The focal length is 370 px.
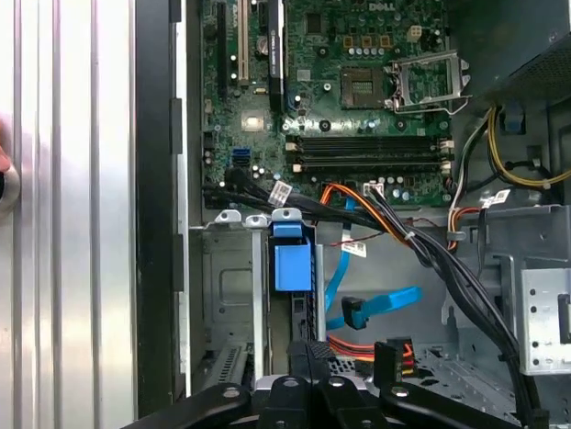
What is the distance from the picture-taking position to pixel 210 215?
0.353 m

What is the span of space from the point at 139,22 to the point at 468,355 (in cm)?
37.2

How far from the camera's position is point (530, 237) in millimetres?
250

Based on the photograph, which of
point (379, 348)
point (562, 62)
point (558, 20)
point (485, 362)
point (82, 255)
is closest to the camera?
point (379, 348)

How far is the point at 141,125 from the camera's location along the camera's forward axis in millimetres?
197

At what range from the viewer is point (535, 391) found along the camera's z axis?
22.6cm

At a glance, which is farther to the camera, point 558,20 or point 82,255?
point 82,255

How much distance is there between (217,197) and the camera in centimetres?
31.2

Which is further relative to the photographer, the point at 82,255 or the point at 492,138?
the point at 82,255

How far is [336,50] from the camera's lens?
0.363 meters

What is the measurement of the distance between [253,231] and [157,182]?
0.199 feet

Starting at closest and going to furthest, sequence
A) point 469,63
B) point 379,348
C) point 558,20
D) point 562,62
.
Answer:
point 379,348 < point 558,20 < point 562,62 < point 469,63

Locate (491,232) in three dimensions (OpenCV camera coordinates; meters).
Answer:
(0.167, 0.015, 0.294)

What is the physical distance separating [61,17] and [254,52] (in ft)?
0.697

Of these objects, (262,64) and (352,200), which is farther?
(262,64)

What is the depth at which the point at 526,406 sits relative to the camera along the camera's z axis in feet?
0.735

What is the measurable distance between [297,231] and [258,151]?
6.56 inches

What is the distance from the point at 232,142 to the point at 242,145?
0.033ft

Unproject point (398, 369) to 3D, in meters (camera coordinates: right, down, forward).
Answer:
(0.058, 0.080, 0.186)

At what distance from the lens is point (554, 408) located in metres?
0.230

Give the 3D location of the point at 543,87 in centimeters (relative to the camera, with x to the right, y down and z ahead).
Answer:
(21.8, -10.7, 30.6)

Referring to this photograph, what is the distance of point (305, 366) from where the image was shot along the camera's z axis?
0.460 ft

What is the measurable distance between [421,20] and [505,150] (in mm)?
157
